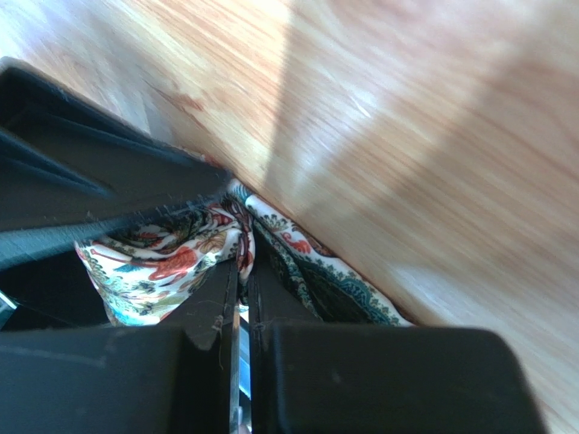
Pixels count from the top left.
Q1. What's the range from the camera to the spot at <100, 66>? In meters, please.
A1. 0.139 meters

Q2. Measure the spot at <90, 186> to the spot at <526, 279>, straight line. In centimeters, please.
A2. 10.8 centimeters

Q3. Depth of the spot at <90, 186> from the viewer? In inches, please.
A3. 4.3 inches

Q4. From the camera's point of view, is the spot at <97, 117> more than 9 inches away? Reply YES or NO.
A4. NO

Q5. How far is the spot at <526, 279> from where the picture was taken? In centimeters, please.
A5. 7.5 centimeters

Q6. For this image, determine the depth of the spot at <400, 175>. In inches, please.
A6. 3.0 inches

